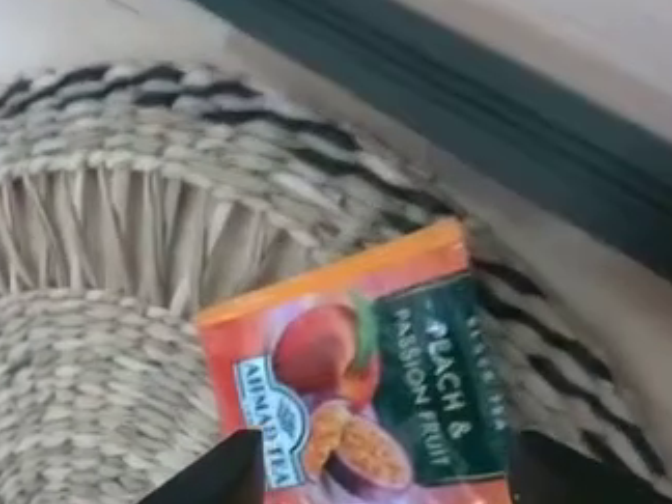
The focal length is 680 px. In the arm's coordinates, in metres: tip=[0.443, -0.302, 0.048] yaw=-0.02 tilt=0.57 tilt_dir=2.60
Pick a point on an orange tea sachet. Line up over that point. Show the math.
Orange tea sachet: pixel (351, 368)
Spot straight below the gripper: (457, 416)
Offset right in the image ≈ -0.025 m
Offset up in the image ≈ 0.008 m
Image right, in the arm's axes = (cos(yaw), sin(yaw)) = (cos(-0.02), sin(-0.02)) = (1.000, -0.020)
Image up, in the arm's axes = (-sin(yaw), cos(yaw)) = (0.020, 1.000)
Move = offset right × image right + offset up × image up = -0.025 × (1.000, -0.020) + 0.008 × (0.020, 1.000) = (-0.025, 0.009) m
New position = tip + move = (0.443, -0.302) + (-0.025, 0.009) = (0.418, -0.293) m
Distance to move = √((-0.025)² + 0.009²) = 0.027 m
Lined up already (within 0.02 m)? 0.027 ≥ 0.02, so no
